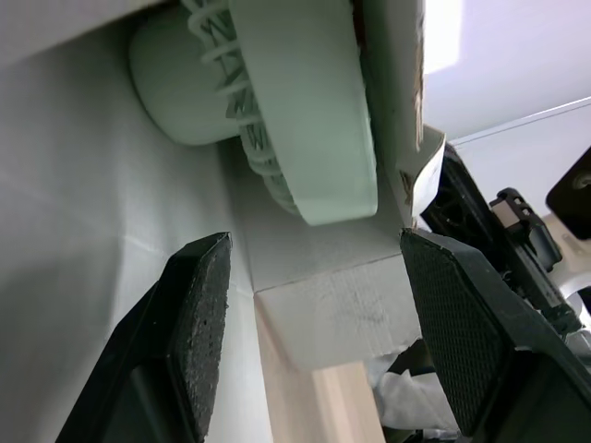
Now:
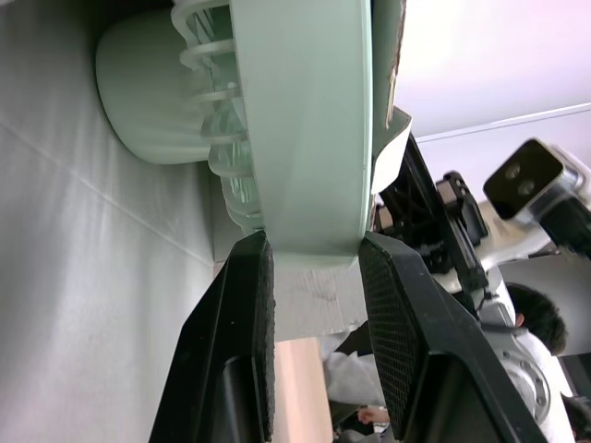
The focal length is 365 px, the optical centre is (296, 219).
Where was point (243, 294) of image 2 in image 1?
on the gripper
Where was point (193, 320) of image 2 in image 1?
on the gripper
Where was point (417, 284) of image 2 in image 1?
on the gripper
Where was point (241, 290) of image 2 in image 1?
on the gripper
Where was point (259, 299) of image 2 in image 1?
on the gripper
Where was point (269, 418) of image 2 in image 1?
on the gripper
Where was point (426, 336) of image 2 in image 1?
on the gripper
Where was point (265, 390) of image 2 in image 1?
on the gripper
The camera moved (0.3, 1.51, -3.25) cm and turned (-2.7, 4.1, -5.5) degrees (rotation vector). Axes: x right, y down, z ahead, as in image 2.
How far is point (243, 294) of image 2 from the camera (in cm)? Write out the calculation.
Same point in image 1: it moves with the camera, so can't triangulate
Depth by eye ≈ 6.9 cm
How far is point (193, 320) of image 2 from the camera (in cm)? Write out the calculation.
Same point in image 1: it moves with the camera, so can't triangulate
Depth by eye ≈ 6.6 cm
